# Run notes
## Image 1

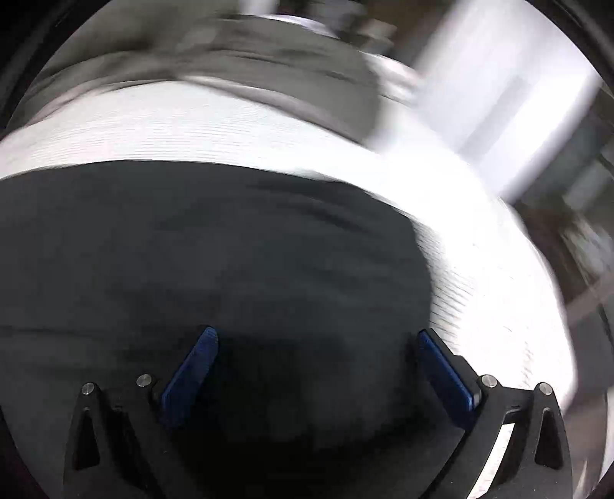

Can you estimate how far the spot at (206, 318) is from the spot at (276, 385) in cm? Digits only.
5
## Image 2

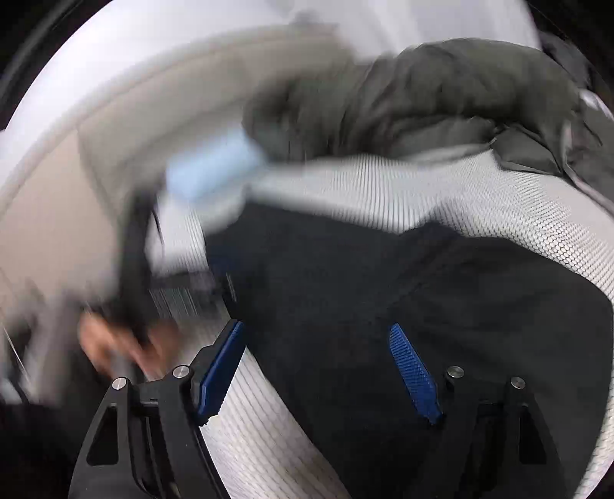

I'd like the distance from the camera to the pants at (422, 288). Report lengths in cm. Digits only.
19
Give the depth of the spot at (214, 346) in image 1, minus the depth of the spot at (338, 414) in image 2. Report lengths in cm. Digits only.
-4
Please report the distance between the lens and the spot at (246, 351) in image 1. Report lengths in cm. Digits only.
11
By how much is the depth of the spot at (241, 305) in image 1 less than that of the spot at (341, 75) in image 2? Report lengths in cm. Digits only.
35
